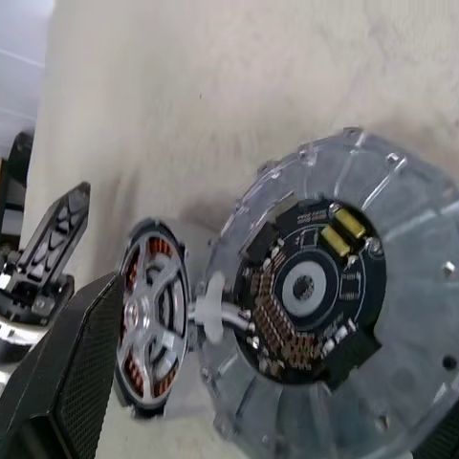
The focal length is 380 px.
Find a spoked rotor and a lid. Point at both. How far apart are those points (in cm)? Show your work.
Spoked rotor: pixel (150, 325), depth ≈ 15.1 cm
Lid: pixel (430, 311), depth ≈ 7.3 cm
Gap across the image ≈ 6.9 cm
Depth gap = 15.1 - 7.3 = 7.8 cm
Distance = √(gap across the image² + depth gap²) = √(6.9² + 7.8²) = 10.4 cm
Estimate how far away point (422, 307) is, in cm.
7.5
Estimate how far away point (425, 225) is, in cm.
7.8
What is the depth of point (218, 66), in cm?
20.7
